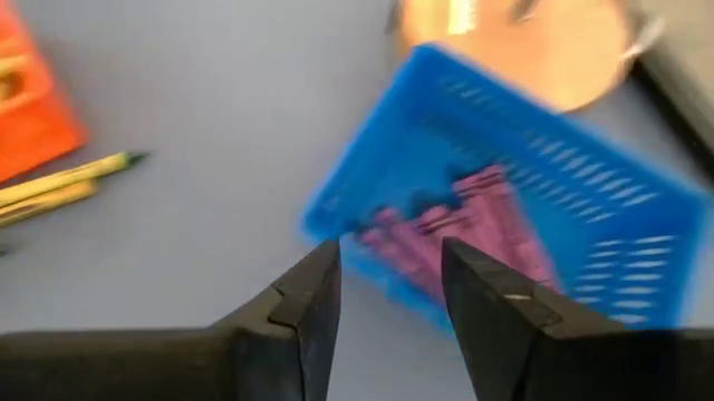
how far do the fingers have to go forward to get to the yellow crayon near column 40, row 204
(in cm) Tell me briefly. 7.9 centimeters more.
By how much, and which way, is the blue tray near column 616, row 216 off to the side of the gripper (cm)? Tell me briefly. For the blue tray: 12.8 centimeters to the right.
What left-right shift would put the TCP in line with the yellow crayon near column 40, row 204 (cm)? Tell me briefly. I'd say 17.6 centimeters to the left.
What is the projected distance from the fingertips to the blue tray along the approach direction (cm)? Tell me briefly. 8.1 centimeters along the approach axis.
